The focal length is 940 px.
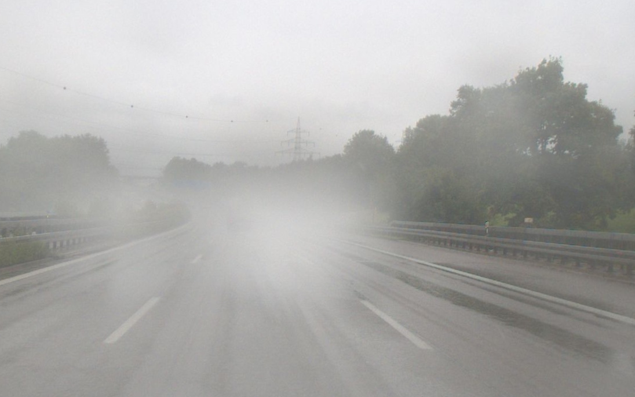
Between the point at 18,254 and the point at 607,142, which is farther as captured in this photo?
the point at 607,142

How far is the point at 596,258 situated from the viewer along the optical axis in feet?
91.2

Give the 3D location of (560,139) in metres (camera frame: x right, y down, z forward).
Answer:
(13.22, -3.04, 51.77)

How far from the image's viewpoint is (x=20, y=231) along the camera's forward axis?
27118 millimetres

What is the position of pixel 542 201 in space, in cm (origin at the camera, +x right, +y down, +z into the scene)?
(1213, 16, 5124)

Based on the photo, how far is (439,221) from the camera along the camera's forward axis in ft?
206

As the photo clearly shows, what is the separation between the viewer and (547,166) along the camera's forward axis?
175 ft

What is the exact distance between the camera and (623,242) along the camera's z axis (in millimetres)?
27863

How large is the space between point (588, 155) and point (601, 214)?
3222mm

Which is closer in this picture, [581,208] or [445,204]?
[581,208]

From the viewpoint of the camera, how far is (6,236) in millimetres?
25855

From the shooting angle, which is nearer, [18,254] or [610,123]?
[18,254]

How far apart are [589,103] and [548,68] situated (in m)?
3.63

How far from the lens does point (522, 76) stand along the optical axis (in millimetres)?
55297

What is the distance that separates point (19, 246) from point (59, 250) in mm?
5038

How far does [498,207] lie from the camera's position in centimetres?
5224

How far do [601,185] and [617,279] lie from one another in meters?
29.0

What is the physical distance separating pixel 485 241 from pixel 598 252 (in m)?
12.0

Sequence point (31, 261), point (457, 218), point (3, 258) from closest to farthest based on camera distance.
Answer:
point (3, 258) < point (31, 261) < point (457, 218)

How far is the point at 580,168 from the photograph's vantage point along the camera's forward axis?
53406 millimetres

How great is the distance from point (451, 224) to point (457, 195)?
1.94 meters

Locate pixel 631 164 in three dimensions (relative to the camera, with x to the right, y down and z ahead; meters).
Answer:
(16.79, -1.74, 51.14)

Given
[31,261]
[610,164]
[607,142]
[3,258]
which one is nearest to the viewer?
[3,258]
